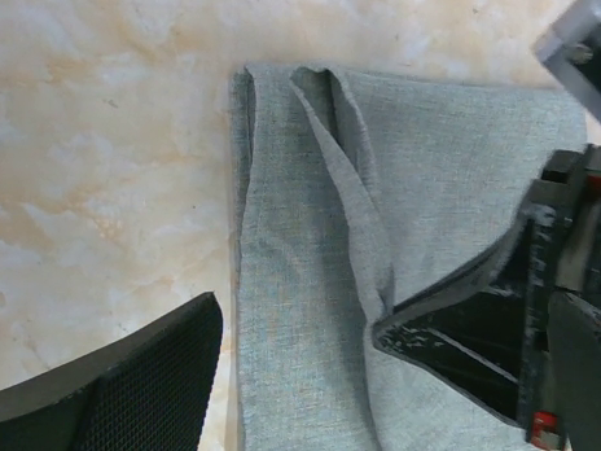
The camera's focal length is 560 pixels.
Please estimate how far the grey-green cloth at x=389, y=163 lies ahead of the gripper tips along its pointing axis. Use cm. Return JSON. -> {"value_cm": 16.3}
